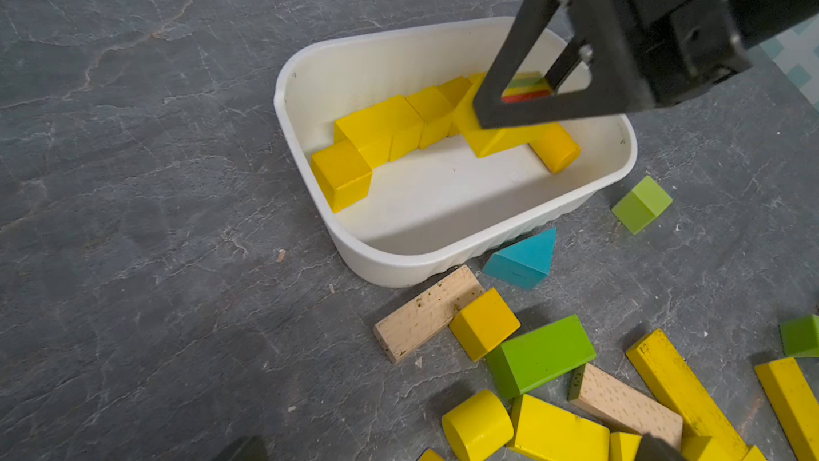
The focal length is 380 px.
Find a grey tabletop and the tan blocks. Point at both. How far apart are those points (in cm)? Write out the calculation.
Grey tabletop: pixel (100, 207), depth ≈ 23.5 cm
Tan blocks: pixel (425, 315), depth ≈ 24.3 cm
Gap in the image plane ≈ 20.9 cm
Depth gap = 24.3 − 23.5 = 0.8 cm
Distance = √(gap in the image plane² + depth gap²) = √(20.9² + 0.8²) = 20.9 cm
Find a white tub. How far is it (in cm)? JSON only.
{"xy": [457, 196], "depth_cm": 30.4}
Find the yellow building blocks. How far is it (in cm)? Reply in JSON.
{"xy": [561, 437], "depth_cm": 22.8}
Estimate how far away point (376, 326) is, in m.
0.23
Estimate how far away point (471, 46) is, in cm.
31.6
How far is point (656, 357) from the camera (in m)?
0.27
